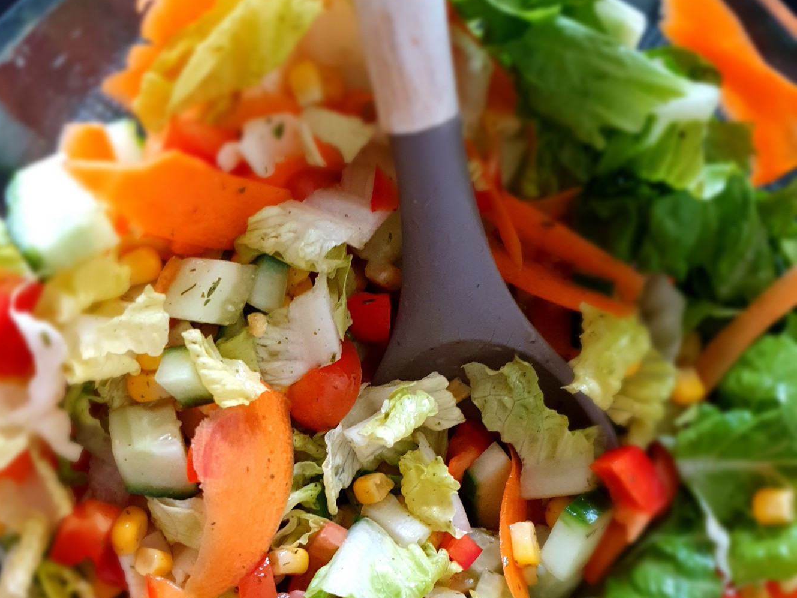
the brown silicone spoon head distance to camera (m) = 0.288
greater camera distance (the shredded carrot strip at pixel x=507, y=519, the diced cucumber at pixel x=54, y=217) = shredded carrot strip
the diced cucumber at pixel x=54, y=217 width (real) (m) = 0.025
